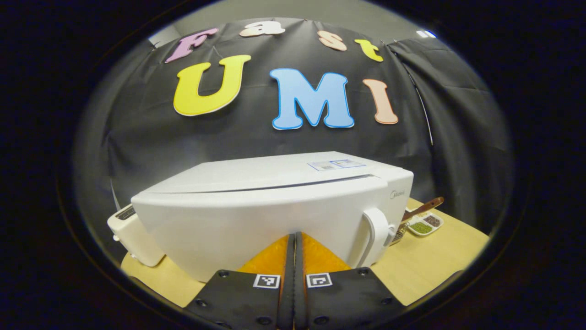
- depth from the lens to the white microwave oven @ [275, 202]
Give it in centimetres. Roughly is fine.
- Close to 14cm.
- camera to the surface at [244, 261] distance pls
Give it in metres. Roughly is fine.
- The surface at [244, 261] sits about 0.15m away.
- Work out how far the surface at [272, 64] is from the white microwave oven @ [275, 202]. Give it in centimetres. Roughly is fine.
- Around 66cm.
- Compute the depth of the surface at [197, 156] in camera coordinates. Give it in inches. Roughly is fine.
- That's 19in.
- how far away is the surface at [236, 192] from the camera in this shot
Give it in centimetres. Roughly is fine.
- The depth is 15cm.
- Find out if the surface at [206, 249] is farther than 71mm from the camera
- yes
